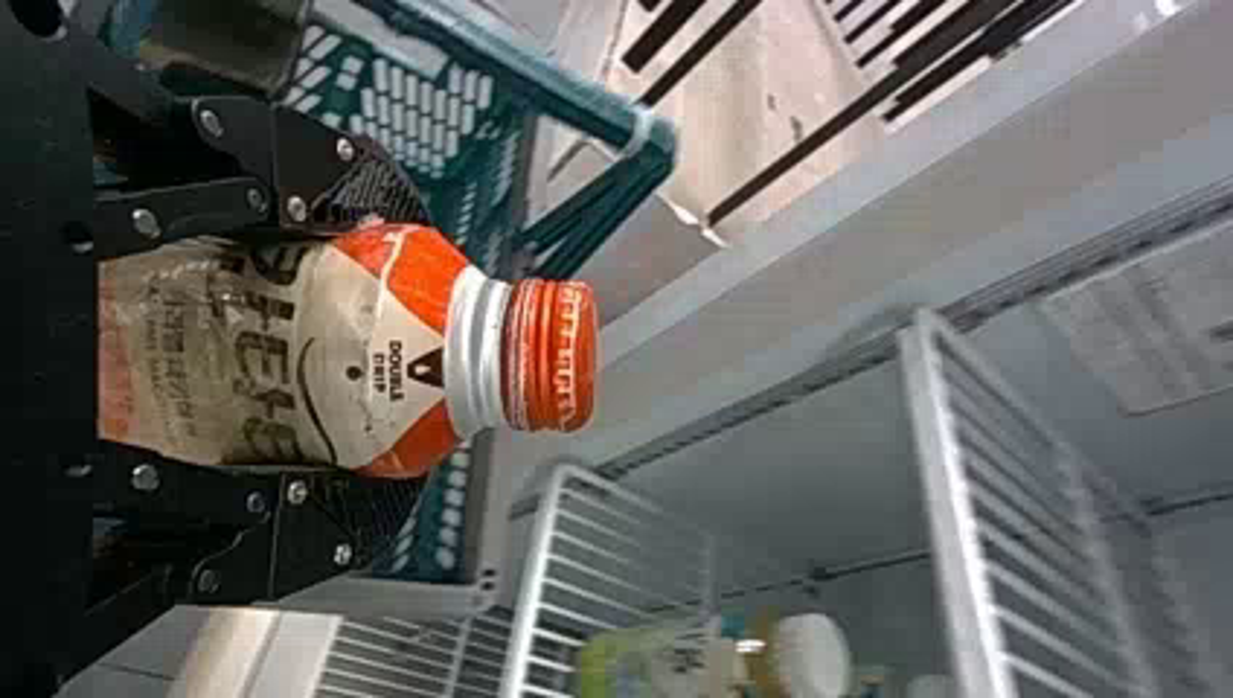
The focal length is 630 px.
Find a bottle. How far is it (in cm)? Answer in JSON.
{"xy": [318, 353], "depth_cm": 13.2}
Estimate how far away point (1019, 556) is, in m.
0.267
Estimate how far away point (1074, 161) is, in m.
0.254
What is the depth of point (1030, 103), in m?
0.240
